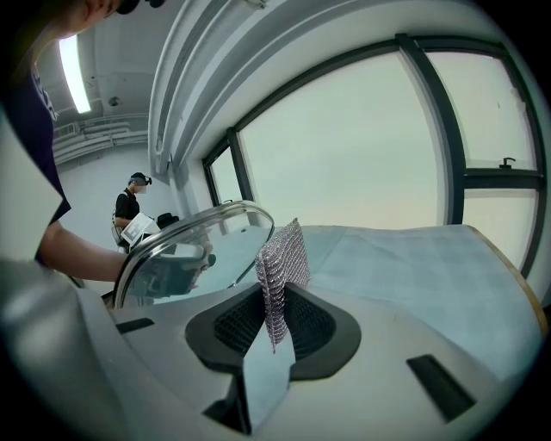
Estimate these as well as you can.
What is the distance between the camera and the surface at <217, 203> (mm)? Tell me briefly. The range from the camera to the surface at <217, 203> is 2063 mm.
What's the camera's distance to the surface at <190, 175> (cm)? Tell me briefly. From the viewpoint of this photo, the surface at <190, 175> is 179.3 cm away.
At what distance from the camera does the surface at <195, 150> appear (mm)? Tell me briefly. The surface at <195, 150> lies at roughly 1505 mm from the camera.
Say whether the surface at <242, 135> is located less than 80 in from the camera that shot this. Yes.
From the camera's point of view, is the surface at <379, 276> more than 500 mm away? No.
